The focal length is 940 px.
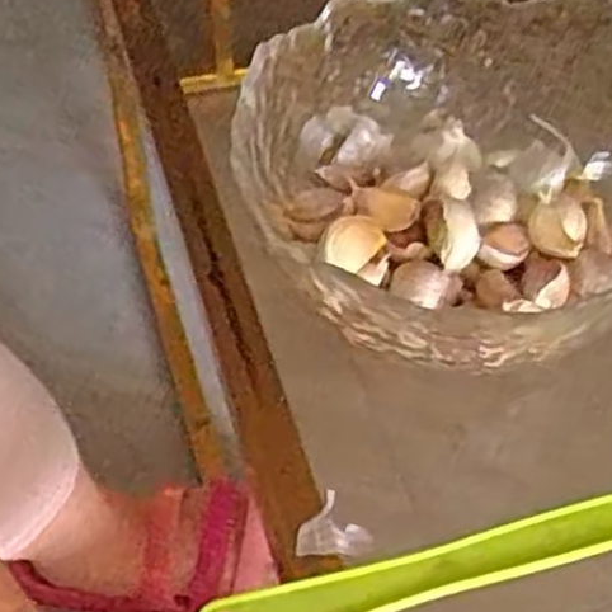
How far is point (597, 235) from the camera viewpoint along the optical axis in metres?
0.381

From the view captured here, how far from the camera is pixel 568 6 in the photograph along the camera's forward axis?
41.2 centimetres

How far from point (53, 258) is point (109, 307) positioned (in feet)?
0.276

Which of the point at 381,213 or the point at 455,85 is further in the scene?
the point at 455,85

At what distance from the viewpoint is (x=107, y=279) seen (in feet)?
3.038

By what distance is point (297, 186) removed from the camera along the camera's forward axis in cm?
42.2

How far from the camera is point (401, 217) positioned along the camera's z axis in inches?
14.71

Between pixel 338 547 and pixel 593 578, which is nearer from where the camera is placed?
pixel 338 547

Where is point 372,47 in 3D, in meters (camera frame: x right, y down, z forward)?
(0.031, -0.122, 0.436)

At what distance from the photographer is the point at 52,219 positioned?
3.134ft

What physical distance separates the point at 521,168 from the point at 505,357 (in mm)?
108

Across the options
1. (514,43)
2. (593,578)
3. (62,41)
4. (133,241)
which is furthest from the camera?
(62,41)

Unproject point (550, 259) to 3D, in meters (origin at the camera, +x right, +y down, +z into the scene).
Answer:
(0.098, -0.019, 0.370)

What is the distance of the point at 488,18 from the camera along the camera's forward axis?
0.429 metres

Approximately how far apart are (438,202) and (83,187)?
0.657 metres

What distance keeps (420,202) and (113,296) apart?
0.589 meters

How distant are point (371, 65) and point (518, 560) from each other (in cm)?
23.6

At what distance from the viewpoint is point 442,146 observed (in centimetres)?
41.1

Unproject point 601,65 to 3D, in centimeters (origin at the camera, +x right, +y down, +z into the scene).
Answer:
(13.5, -11.0, 41.6)

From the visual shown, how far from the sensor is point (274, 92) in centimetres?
41.0

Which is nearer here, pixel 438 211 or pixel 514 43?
pixel 438 211

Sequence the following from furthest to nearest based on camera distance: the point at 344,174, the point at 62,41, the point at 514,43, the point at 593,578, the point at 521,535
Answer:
1. the point at 62,41
2. the point at 593,578
3. the point at 514,43
4. the point at 344,174
5. the point at 521,535

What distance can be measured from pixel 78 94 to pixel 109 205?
0.712 ft
